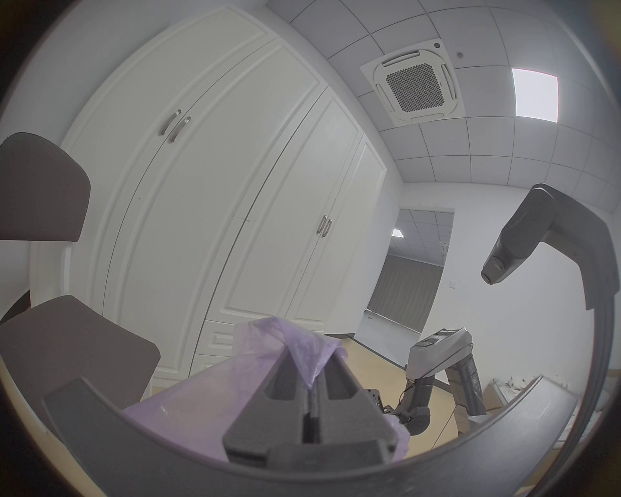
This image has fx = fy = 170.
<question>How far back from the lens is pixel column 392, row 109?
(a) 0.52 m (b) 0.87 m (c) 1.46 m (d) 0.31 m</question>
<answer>c</answer>
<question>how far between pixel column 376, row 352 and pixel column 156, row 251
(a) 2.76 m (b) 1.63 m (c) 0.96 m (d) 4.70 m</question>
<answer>a</answer>
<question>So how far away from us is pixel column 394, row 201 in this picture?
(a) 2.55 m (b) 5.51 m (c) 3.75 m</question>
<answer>a</answer>
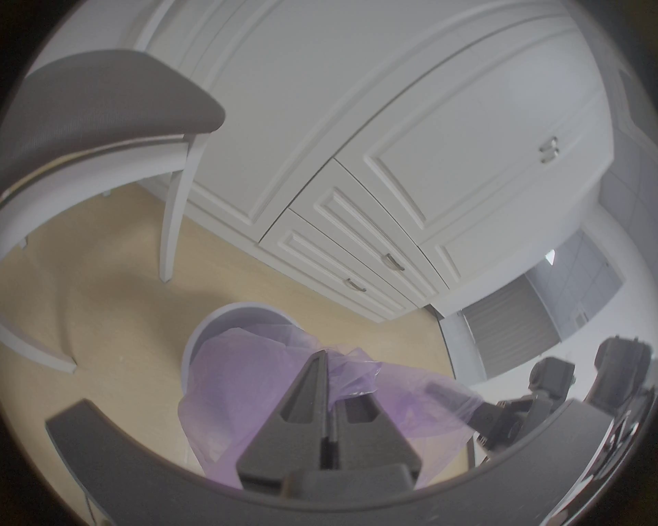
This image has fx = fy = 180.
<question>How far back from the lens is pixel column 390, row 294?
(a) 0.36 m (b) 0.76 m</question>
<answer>b</answer>
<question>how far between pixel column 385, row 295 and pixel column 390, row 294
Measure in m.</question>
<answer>0.02 m.</answer>
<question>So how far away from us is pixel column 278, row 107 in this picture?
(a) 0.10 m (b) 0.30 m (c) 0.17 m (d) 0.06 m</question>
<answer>b</answer>
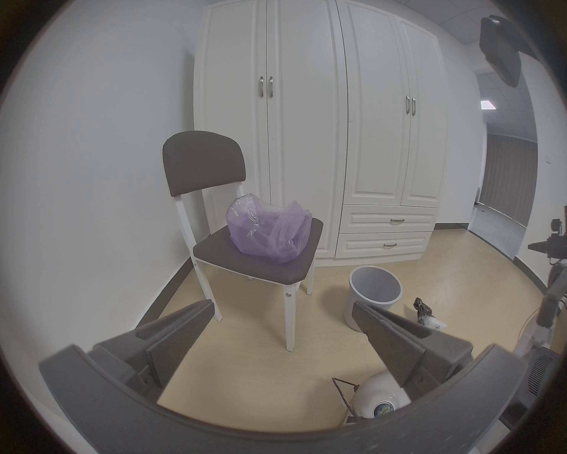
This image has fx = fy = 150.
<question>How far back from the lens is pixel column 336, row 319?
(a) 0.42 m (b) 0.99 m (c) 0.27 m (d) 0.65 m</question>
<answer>d</answer>
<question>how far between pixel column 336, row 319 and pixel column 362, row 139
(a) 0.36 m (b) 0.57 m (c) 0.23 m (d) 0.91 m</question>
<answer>d</answer>
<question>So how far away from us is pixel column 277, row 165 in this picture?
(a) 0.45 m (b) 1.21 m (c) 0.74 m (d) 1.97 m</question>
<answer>c</answer>
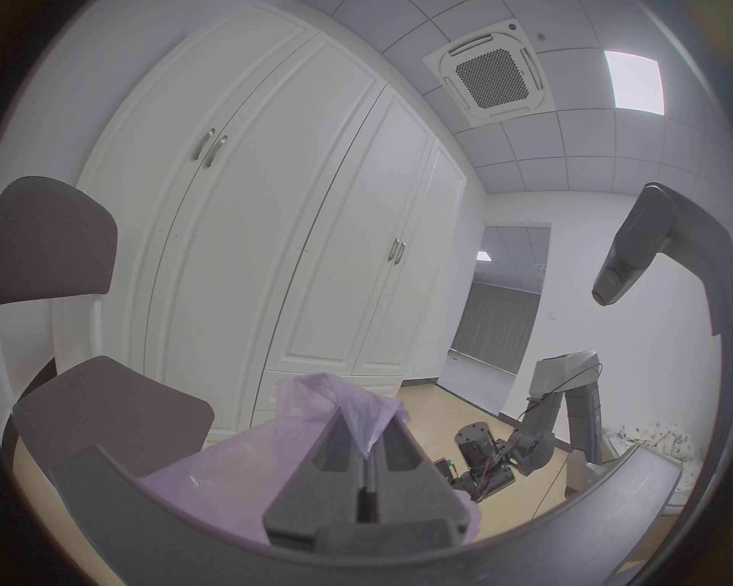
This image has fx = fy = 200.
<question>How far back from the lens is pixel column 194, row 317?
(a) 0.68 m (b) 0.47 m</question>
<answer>b</answer>
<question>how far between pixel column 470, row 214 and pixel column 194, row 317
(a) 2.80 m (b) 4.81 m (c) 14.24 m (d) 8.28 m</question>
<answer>a</answer>
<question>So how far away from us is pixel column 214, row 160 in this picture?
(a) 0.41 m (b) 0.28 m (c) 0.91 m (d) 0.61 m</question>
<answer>a</answer>
